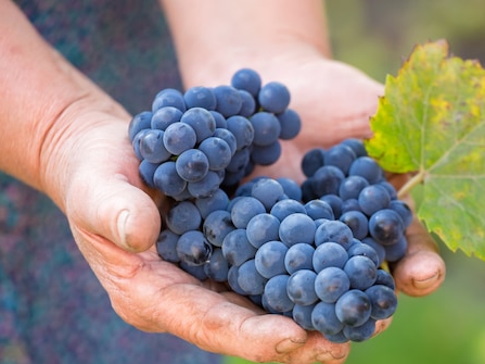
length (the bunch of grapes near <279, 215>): 0.14m.
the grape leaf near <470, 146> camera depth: 0.56m.
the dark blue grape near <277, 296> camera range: 0.49m.
